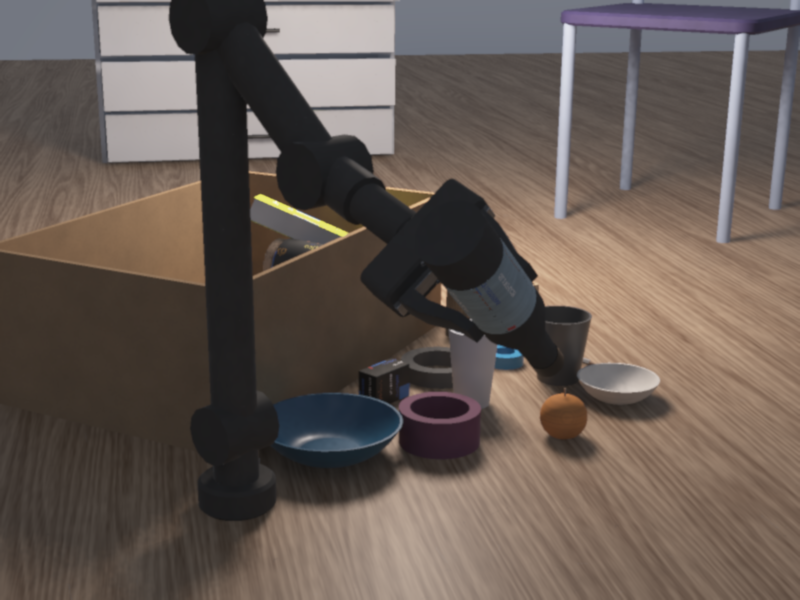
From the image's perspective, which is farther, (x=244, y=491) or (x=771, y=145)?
(x=771, y=145)

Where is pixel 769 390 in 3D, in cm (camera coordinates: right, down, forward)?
(53.0, 13.0, 168.1)

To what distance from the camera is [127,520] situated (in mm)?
1296

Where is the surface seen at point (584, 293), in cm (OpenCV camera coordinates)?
(33.4, -1.2, 212.3)

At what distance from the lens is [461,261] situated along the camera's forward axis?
0.900m

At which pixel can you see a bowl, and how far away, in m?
(334, 428), 1.517 m

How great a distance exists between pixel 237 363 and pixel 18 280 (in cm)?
43.3

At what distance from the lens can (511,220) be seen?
265.2 centimetres

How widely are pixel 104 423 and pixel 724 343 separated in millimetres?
970

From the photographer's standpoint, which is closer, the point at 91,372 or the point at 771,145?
the point at 91,372

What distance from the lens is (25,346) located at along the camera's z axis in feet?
5.107

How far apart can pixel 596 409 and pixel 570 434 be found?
13.0 centimetres

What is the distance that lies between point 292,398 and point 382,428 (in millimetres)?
126

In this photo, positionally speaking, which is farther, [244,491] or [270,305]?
[270,305]

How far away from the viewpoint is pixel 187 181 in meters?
3.028

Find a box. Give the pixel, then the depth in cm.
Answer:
(385, 381), 160.1 cm

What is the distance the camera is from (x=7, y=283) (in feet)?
5.054

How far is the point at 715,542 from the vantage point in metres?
1.261

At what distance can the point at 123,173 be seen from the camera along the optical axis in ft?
10.232
